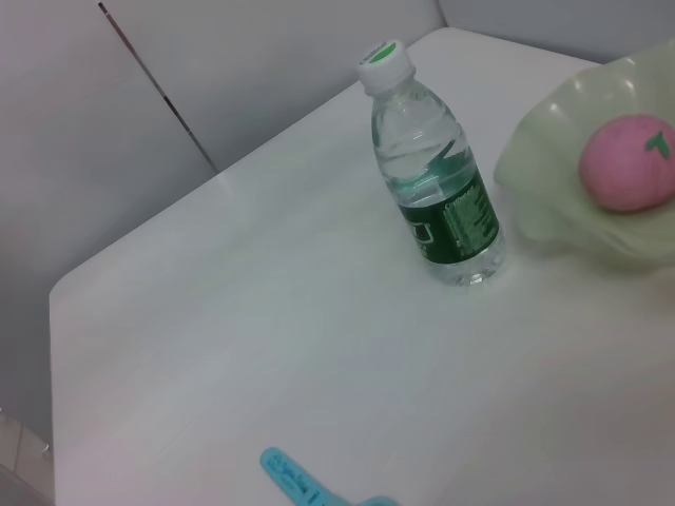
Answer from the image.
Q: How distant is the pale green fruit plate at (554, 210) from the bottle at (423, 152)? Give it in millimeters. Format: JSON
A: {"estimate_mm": 111}
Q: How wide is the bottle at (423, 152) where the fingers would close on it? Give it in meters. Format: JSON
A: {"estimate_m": 0.057}
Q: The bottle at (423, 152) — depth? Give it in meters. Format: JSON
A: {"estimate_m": 0.399}
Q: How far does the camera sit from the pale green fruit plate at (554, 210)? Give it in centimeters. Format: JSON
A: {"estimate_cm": 44.5}
